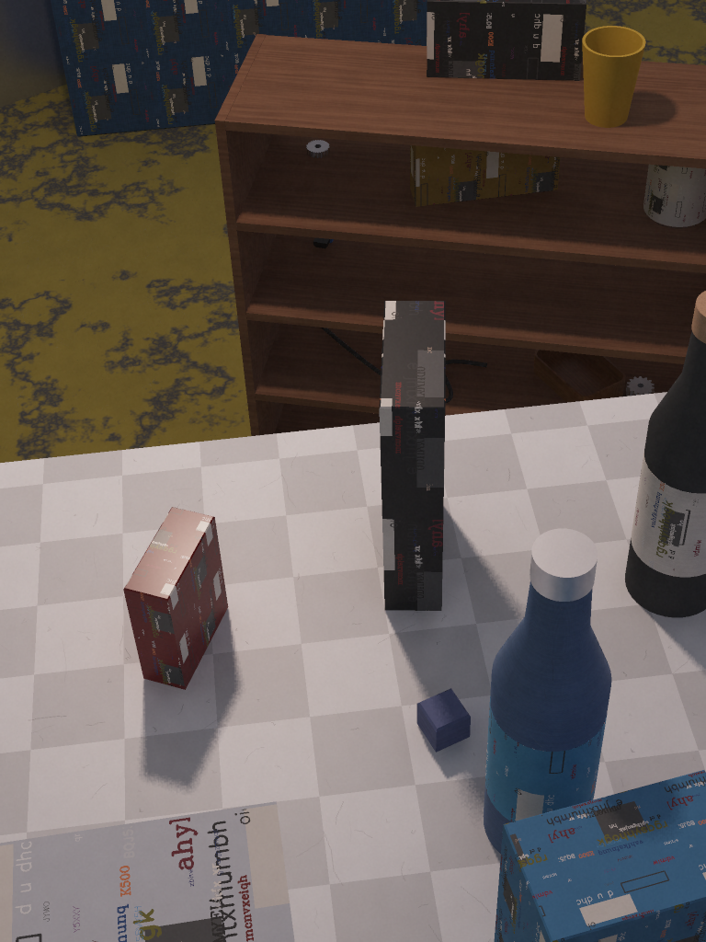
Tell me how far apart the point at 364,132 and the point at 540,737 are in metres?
0.977

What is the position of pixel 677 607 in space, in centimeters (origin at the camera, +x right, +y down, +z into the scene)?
(20.7, 8.7, 91.4)

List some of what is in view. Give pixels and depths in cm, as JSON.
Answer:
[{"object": "bottle", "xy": [548, 692], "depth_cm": 69.5}]

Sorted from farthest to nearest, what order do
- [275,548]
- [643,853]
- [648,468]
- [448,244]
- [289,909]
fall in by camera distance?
[448,244], [275,548], [648,468], [289,909], [643,853]

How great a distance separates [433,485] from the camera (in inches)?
33.39

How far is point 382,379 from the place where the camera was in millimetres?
822

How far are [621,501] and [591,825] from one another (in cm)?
38.6

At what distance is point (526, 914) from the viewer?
640mm

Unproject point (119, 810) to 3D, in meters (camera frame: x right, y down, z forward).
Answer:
(-0.135, 0.197, 0.835)

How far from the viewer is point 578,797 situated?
0.758 meters

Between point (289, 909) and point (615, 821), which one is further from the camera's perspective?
point (289, 909)

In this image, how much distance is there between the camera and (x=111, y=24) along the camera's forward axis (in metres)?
2.660

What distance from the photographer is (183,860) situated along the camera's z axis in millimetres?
811

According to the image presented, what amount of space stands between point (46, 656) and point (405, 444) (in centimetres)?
27.7

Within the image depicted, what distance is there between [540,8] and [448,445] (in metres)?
0.715

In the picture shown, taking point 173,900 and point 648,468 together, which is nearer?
point 173,900

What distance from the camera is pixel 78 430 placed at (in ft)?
7.312

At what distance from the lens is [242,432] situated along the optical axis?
2.214 metres
